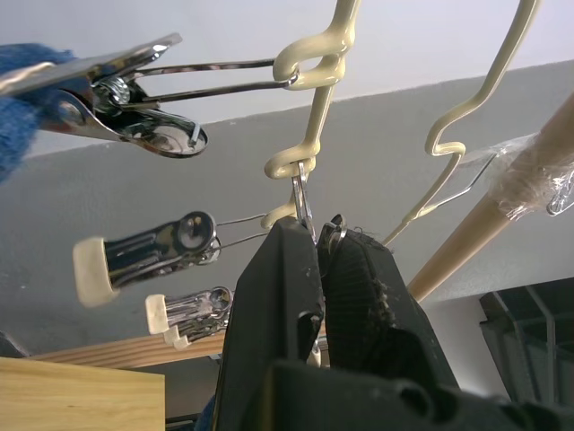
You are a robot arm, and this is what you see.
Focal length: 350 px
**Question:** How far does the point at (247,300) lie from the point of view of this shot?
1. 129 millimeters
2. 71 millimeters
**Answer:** 2.

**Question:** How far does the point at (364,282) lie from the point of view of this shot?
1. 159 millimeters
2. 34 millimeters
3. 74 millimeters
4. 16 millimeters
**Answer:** 3.

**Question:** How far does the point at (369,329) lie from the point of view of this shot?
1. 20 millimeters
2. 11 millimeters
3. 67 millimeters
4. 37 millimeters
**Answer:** 3.

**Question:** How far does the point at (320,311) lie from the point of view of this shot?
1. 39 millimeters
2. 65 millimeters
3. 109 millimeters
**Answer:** 2.

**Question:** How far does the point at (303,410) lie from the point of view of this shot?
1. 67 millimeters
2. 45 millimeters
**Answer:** 2.

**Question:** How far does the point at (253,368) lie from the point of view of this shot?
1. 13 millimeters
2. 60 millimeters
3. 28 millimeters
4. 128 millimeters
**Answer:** 2.

